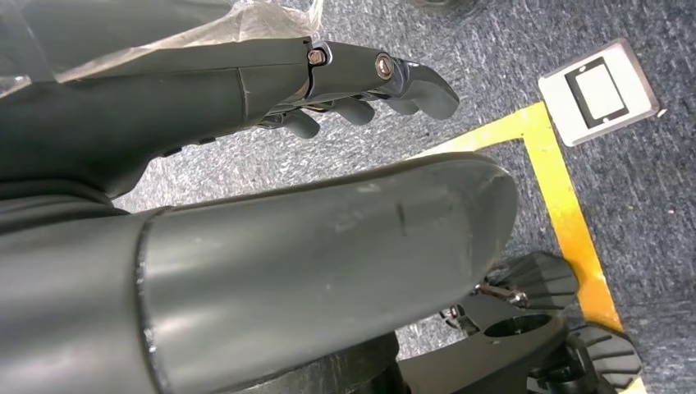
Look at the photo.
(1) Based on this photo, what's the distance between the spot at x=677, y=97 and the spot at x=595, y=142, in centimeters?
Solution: 12.4
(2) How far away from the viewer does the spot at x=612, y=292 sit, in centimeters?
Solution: 61.7
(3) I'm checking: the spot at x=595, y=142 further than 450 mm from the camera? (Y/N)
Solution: Y.
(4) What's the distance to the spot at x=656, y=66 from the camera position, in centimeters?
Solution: 57.1
